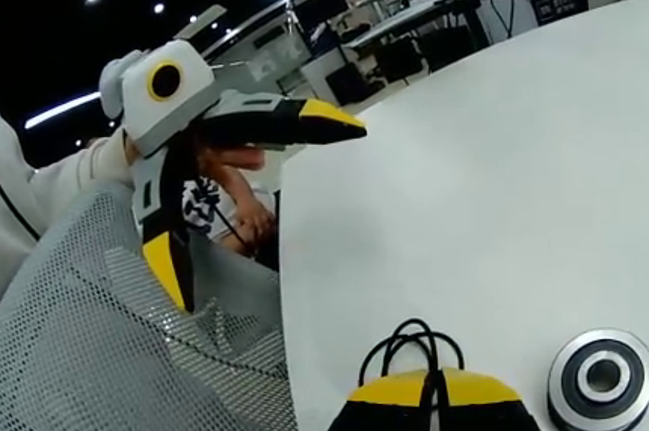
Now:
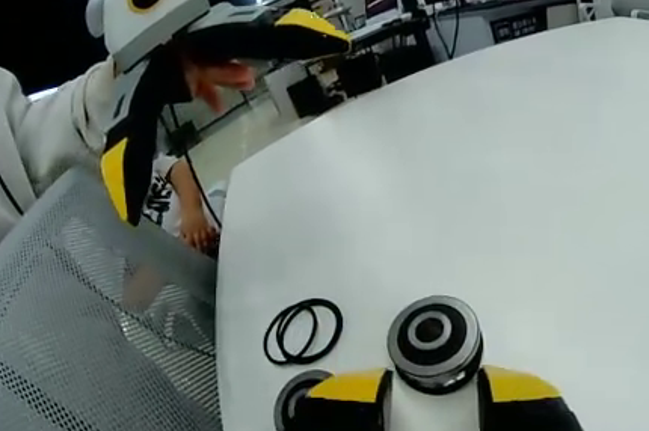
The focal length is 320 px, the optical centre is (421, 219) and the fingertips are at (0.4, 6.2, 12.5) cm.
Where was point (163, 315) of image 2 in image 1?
[214, 330]
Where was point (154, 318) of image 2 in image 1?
[205, 338]
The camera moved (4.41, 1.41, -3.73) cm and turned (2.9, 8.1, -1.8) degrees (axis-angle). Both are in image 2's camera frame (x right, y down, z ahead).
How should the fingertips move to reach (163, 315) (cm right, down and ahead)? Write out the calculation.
Match in image 1: (214, 330)
Lens distortion: too large to triangulate
Depth by eye ≈ 20.6 cm
Right of the camera ≈ -23.0 cm
Down from the camera ≈ 8.6 cm
Offset = (right, down, depth) − fingertips = (-23.0, 8.6, 20.6) − (0.4, 6.2, 12.5) = (-23.4, 2.4, 8.1) cm
Is that point where the fingertips would close? no
